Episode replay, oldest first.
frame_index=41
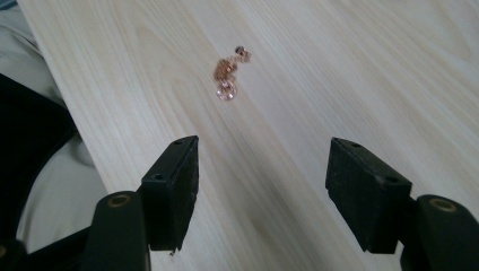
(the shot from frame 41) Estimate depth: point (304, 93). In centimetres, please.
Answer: 15.7
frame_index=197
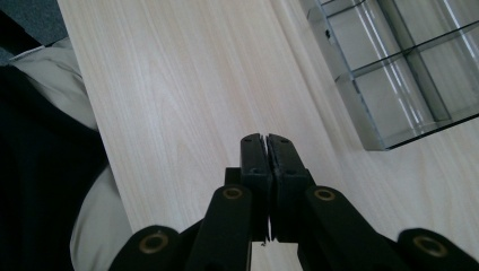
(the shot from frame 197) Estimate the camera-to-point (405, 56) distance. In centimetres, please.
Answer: 20.7
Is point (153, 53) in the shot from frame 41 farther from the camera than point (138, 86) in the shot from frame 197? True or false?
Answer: false
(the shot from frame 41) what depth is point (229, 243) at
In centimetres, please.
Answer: 14.0
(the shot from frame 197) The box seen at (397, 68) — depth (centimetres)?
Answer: 20.7
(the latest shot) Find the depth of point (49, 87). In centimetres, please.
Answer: 32.1
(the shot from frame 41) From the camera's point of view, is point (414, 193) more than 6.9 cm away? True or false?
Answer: true
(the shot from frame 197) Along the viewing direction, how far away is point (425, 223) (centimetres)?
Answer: 19.8
